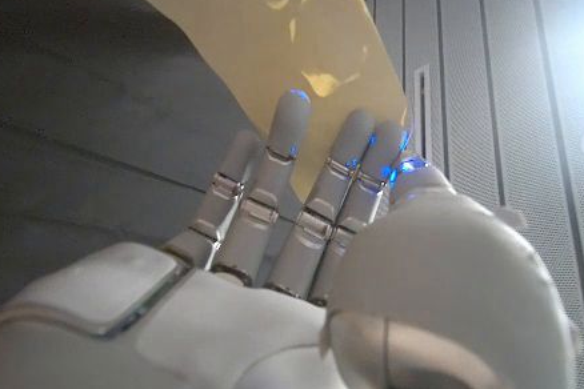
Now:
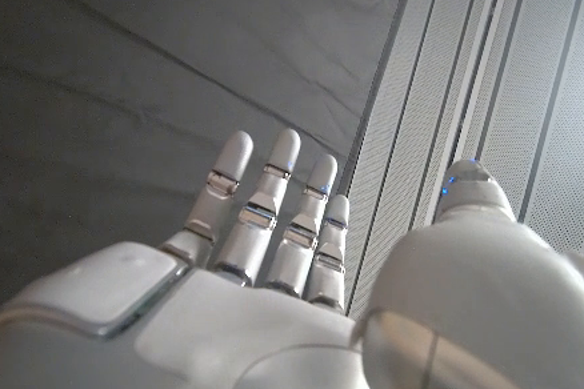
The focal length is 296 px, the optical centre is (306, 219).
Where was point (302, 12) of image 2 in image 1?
hidden
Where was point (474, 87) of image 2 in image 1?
[426, 149]
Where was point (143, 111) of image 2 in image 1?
[118, 226]
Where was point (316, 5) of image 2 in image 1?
hidden
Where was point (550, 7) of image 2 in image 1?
[467, 77]
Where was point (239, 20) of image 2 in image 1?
[206, 130]
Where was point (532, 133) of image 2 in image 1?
[489, 177]
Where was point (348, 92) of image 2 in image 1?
hidden
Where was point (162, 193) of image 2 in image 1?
hidden
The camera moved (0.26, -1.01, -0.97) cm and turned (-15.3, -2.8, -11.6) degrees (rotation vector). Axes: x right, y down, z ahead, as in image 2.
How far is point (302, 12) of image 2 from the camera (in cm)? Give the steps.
In image 1: hidden, so can't triangulate
Estimated depth: about 55.0 cm
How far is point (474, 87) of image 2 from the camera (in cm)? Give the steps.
In image 1: (426, 149)
Lens distortion: small, but non-square pixels can throw off triangulation
Estimated depth: about 136.5 cm
